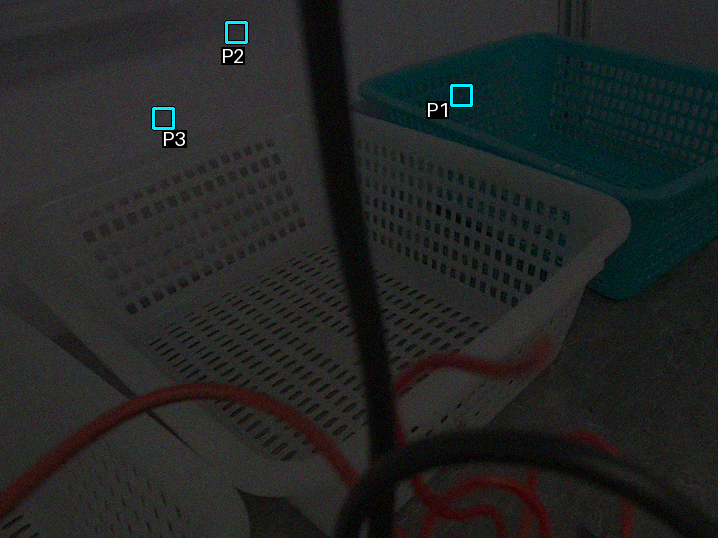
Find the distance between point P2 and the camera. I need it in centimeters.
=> 56.3cm.
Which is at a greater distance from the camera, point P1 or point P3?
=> Point P1.
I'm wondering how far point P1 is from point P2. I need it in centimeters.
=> 22.6cm.
